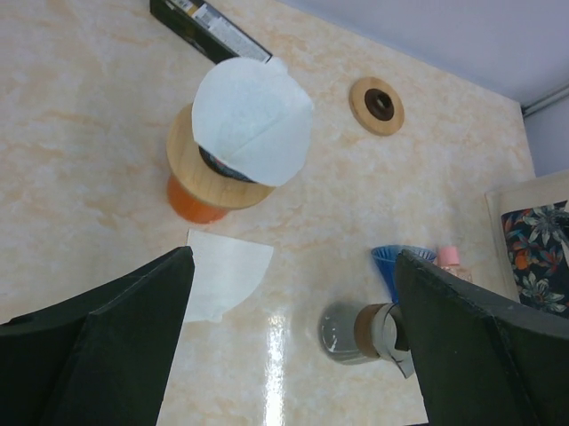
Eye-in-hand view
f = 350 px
Looking at this photo, would you say the point at (275, 109) is nearer to the camera than the point at (162, 298)? Write 1 for yes and 0 for no. Answer: 0
Identify whichever of the point at (374, 86) and the point at (202, 288) lies farther from the camera. Reply in plain English. Answer: Depth comparison of the point at (374, 86) and the point at (202, 288): the farther is the point at (374, 86).
The point at (422, 209) is how far from the camera? Reply in plain English. Answer: The distance between the lens and the point at (422, 209) is 640 millimetres.
please estimate depth for the point at (512, 272)
Reply in plain English. Answer: Relative to the camera, the point at (512, 272) sits at a depth of 662 millimetres.
